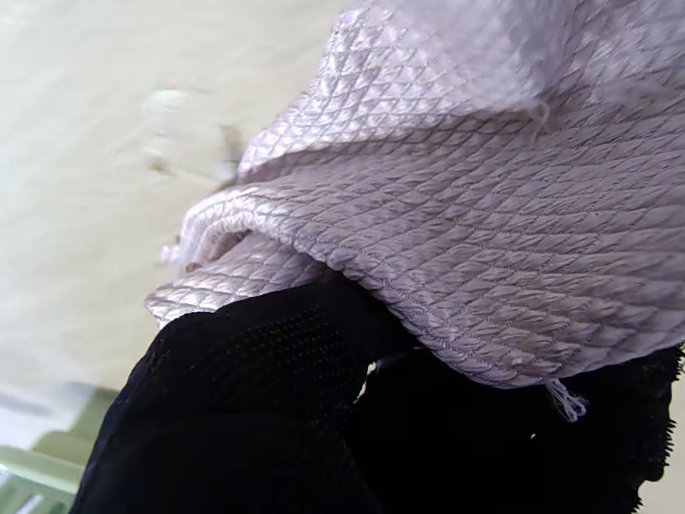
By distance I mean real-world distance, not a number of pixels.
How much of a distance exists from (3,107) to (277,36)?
0.094m

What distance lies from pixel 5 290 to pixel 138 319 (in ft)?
0.277

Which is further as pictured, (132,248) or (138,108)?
(132,248)

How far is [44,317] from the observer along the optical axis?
0.739 feet

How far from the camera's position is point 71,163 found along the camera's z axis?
126 mm

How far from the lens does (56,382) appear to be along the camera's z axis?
1.053 ft

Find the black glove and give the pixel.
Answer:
(305, 407)

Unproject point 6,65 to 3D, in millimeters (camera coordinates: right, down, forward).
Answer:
(-90, -51, 105)

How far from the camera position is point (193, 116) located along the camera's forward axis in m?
0.101

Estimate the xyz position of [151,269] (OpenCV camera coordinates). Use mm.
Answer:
(-77, 5, 159)

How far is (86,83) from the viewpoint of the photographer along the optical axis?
0.337 feet

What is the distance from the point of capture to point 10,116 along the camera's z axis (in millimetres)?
118

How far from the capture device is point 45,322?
232mm

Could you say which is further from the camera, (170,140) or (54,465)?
(54,465)

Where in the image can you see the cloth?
(511, 215)

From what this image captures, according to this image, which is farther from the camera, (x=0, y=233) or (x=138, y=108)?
(x=0, y=233)

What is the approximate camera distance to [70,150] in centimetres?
12.2

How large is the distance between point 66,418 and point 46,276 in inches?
12.56

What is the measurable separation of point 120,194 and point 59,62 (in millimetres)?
42
